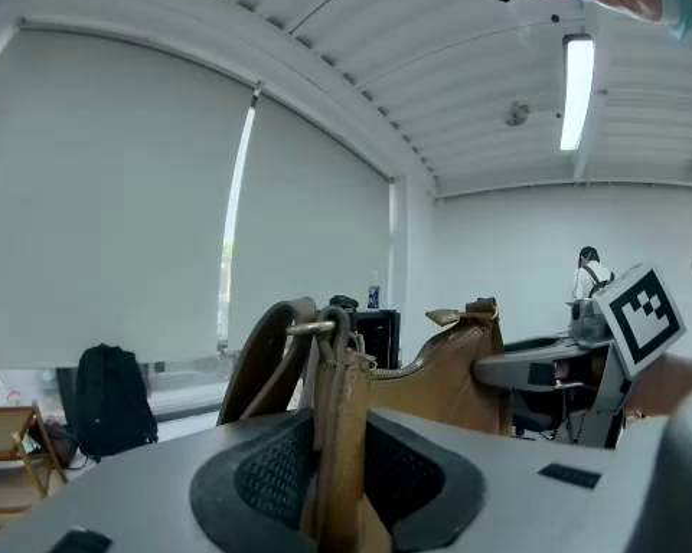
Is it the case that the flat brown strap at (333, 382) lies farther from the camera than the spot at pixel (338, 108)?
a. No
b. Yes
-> a
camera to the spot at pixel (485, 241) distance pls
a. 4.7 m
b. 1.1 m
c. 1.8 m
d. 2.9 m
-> d
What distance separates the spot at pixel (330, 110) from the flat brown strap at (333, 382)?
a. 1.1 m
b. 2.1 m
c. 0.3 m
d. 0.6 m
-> b
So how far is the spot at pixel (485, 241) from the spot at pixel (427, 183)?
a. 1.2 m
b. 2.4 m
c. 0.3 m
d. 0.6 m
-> a
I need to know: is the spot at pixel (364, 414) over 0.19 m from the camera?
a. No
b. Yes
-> a
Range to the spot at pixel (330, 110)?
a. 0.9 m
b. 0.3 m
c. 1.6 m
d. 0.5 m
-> c
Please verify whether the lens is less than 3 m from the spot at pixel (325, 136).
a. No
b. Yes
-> b
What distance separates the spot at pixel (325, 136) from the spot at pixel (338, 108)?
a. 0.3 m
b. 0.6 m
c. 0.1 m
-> a
